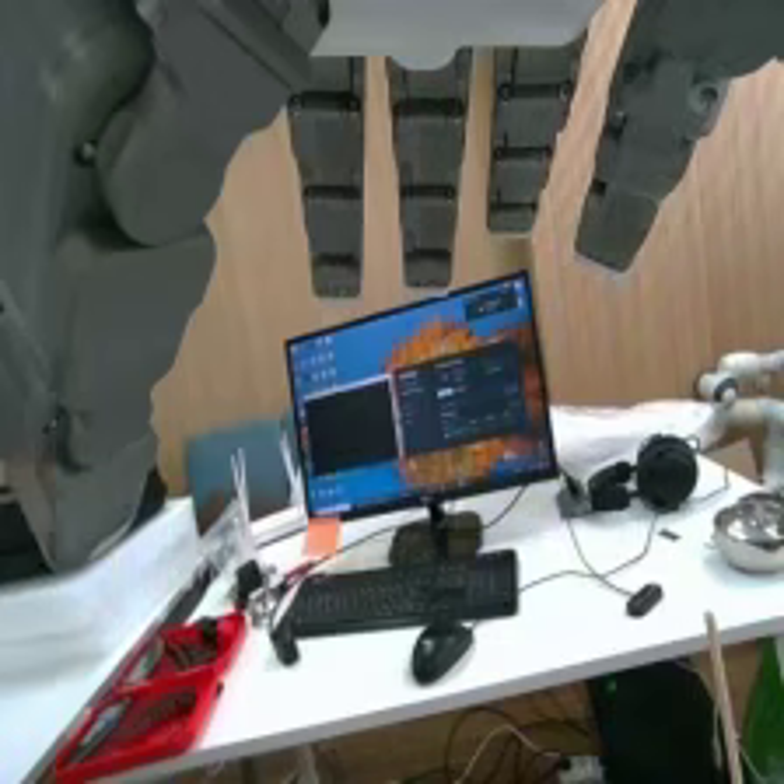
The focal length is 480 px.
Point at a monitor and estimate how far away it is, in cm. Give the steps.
Location: (446, 397)
Opposite edges: (294, 418), (542, 378)
Span in pixels = √((542 - 294)² + (418 - 378)²) = 251 px
Actual span ≈ 54.5 cm
Distance = focal length · actual span / span in pixels = 480 · 54.5 / 251 = 104.2 cm
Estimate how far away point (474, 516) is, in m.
1.097
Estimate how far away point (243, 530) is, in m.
1.155
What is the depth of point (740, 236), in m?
2.488
